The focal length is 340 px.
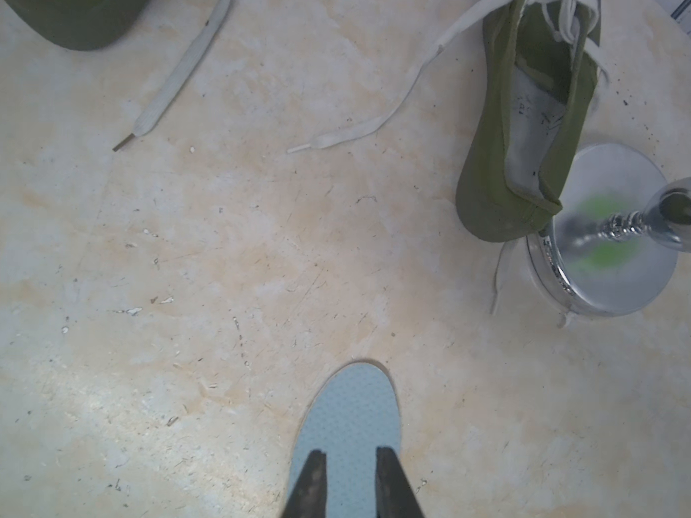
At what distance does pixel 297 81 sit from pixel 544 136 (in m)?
0.216

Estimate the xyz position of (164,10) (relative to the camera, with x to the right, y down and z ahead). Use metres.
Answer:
(-0.133, -0.170, 0.252)

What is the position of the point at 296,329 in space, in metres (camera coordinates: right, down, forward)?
(-0.037, 0.050, 0.257)

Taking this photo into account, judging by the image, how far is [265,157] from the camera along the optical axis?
25.9 cm

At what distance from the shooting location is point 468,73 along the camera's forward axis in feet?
0.965

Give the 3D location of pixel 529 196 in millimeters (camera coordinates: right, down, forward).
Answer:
(131, -41, 236)

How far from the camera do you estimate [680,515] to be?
12.24 inches

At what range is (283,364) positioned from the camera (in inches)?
9.98

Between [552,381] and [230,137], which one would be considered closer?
[230,137]

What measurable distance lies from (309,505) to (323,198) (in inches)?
8.48

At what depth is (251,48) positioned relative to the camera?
262mm

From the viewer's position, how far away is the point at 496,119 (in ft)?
0.772

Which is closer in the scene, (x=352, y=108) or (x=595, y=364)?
(x=352, y=108)

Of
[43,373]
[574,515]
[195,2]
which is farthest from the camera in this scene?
[574,515]

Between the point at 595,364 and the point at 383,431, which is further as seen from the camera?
the point at 595,364

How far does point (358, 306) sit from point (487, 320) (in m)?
0.114

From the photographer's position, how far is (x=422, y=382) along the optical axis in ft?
0.893

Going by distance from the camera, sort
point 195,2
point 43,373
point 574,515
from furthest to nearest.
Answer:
1. point 574,515
2. point 195,2
3. point 43,373

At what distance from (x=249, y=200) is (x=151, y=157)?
0.238ft

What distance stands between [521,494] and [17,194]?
1.433ft

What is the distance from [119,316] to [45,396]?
6.4cm

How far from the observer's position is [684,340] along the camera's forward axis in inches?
12.64

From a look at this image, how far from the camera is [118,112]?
0.243 metres
